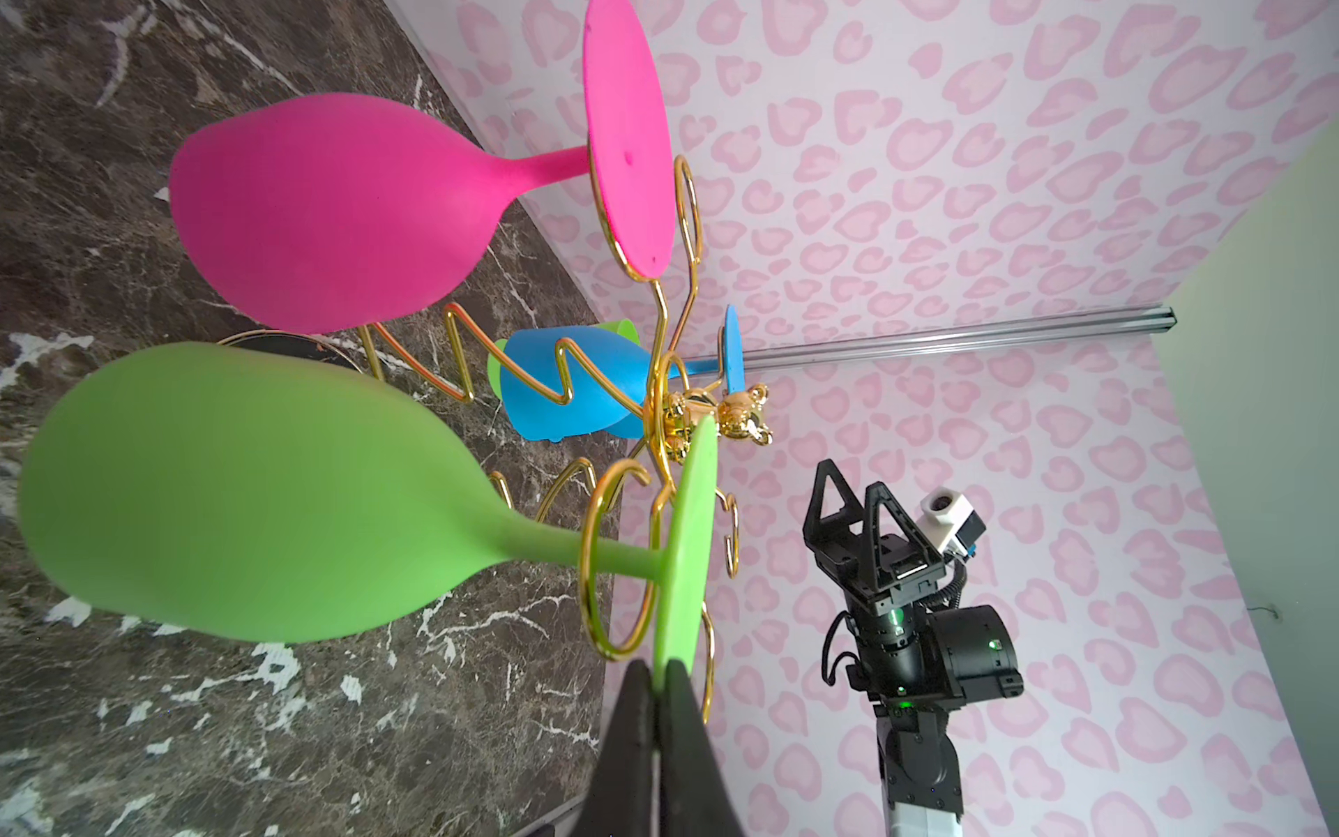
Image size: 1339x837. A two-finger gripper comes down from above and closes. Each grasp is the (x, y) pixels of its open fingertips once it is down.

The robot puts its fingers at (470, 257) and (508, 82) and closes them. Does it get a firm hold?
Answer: Yes

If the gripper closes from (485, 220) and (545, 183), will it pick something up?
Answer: Yes

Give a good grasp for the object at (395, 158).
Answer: [[495, 118], [529, 228]]

